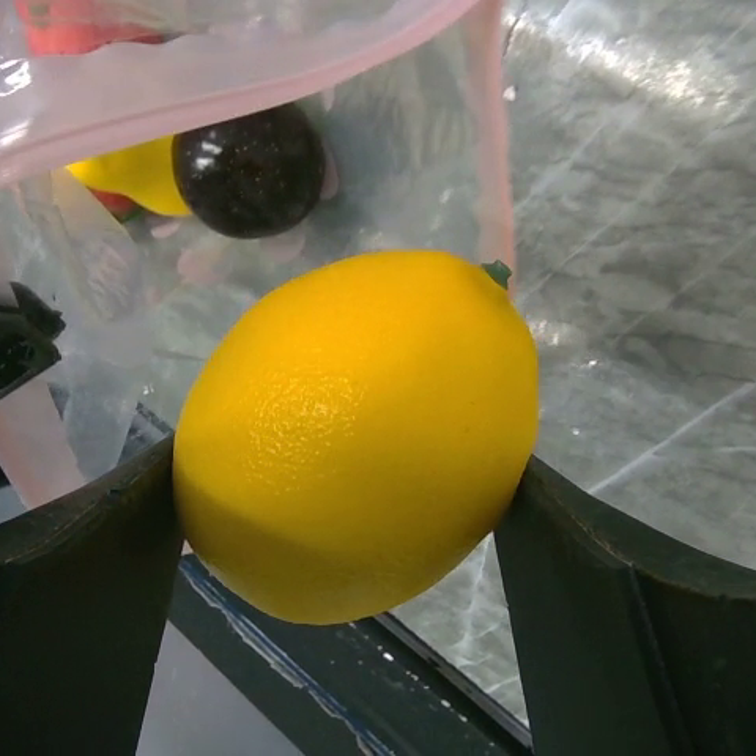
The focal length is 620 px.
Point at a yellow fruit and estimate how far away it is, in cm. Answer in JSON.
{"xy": [358, 426], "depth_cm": 10.5}
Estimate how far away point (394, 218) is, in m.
0.280
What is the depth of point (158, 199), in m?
0.298
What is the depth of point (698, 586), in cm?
6.3
